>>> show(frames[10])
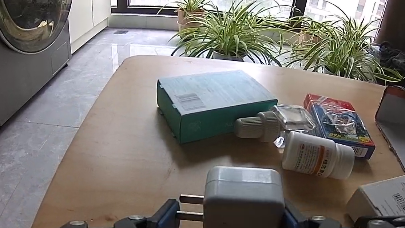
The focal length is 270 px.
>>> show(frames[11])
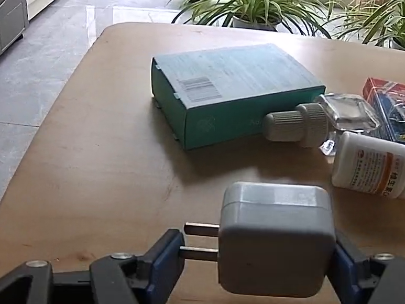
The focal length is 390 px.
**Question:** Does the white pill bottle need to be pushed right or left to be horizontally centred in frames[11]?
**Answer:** left

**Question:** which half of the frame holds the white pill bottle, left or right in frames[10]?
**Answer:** right

